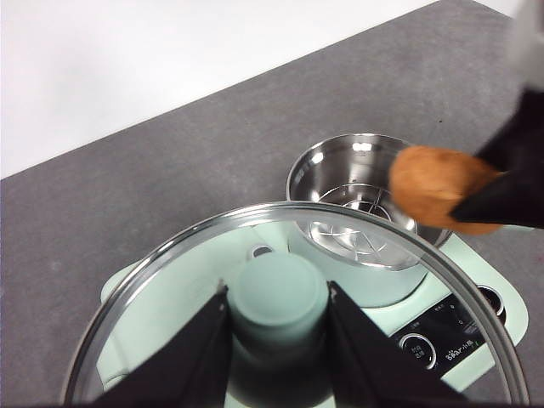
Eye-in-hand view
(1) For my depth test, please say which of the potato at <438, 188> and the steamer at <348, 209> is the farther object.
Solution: the potato
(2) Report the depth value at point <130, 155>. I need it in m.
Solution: I'd say 0.599 m.
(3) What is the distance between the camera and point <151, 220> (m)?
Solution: Looks like 0.520 m.
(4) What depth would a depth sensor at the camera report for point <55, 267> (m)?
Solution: Depth: 0.482 m.
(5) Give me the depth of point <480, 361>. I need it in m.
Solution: Roughly 0.343 m.
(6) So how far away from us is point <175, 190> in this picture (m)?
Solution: About 0.551 m from the camera.
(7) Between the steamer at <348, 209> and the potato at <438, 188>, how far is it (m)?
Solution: Straight line: 0.077 m.
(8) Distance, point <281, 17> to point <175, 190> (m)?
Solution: I'd say 0.356 m.
